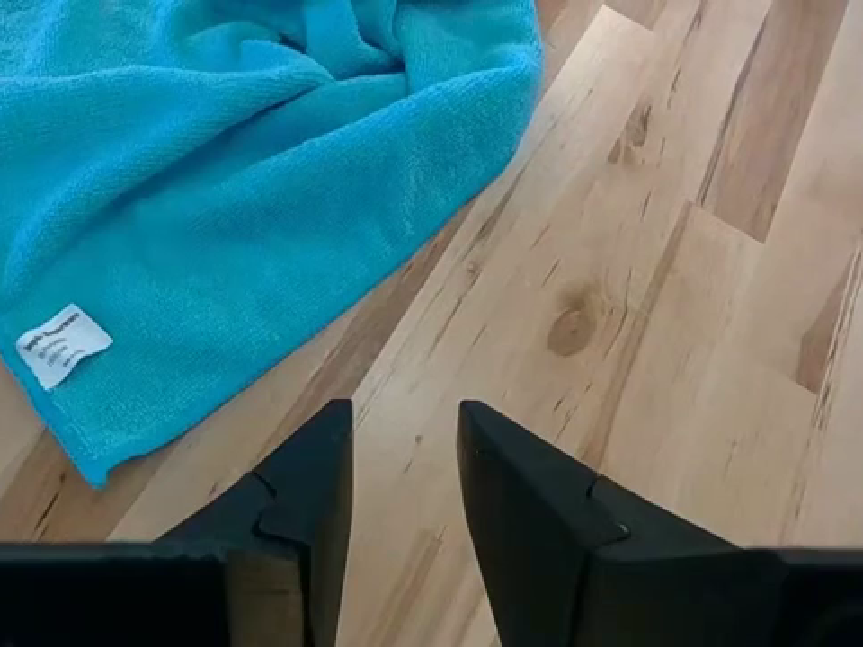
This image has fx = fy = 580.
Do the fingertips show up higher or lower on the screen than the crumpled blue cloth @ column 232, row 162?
lower

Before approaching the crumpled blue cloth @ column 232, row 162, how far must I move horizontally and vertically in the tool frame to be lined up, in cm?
6.6 cm to the left and 3.7 cm up

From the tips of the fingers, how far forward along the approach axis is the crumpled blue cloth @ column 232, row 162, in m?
about 0.161 m

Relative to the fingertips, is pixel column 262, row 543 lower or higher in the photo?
lower

